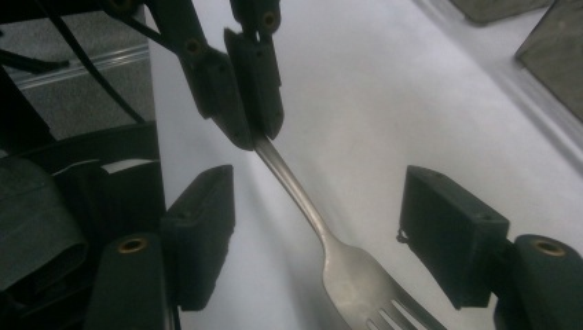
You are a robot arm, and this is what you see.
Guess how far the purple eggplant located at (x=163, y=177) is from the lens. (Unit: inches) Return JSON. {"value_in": null}
